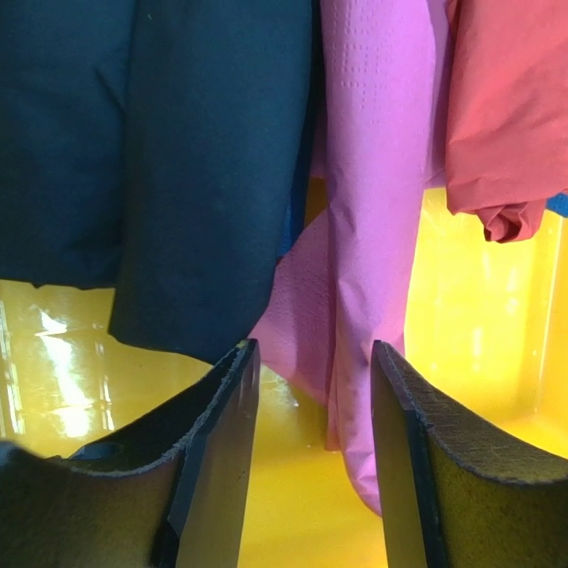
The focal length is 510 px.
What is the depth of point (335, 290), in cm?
15.0
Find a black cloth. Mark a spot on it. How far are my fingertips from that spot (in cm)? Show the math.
Where the fingertips would meet: at (315, 354), depth ~ 14.9 cm
Black cloth: at (221, 56), depth ~ 13.1 cm
Forward = object depth - fingertip depth = 13.1 - 14.9 = -1.8 cm
Right of the fingertips ~ -2.4 cm
Down from the fingertips ~ -7.9 cm
Straight-line distance = sqrt(forward**2 + right**2 + down**2) = sqrt((-1.8)**2 + (-2.4)**2 + (-7.9)**2) = 8.5 cm
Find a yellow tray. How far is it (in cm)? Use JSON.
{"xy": [558, 330], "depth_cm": 22.3}
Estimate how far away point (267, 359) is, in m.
0.176
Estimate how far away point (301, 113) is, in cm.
14.2
